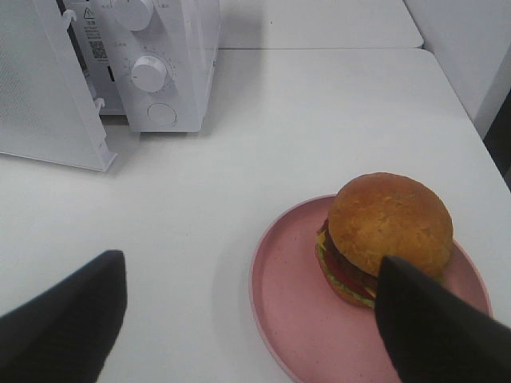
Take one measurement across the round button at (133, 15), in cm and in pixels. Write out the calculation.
True span ~ 3.6 cm
Edges: (115, 15), (152, 15)
Apparent span = 152 - 115 = 37 px
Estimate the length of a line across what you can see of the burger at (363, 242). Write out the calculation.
True span ~ 11.3 cm
Edges: (318, 261), (446, 209)
Apparent span = sqrt((446 - 318)**2 + (261 - 209)**2) = 138 px
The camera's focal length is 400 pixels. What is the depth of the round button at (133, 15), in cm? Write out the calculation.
Distance = focal length * true span / apparent span = 400 * 3.6 / 37 = 38.9 cm
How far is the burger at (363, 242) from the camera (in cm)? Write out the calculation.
Distance = focal length * true span / apparent span = 400 * 11.3 / 138 = 32.8 cm
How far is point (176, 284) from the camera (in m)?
0.38
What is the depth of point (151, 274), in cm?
38.4
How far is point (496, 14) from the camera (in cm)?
47.8
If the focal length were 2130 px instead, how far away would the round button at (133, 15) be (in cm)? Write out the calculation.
Distance = focal length * true span / apparent span = 2130 * 3.6 / 37 = 207.2 cm
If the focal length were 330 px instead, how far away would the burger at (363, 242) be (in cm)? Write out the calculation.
Distance = focal length * true span / apparent span = 330 * 11.3 / 138 = 27.0 cm
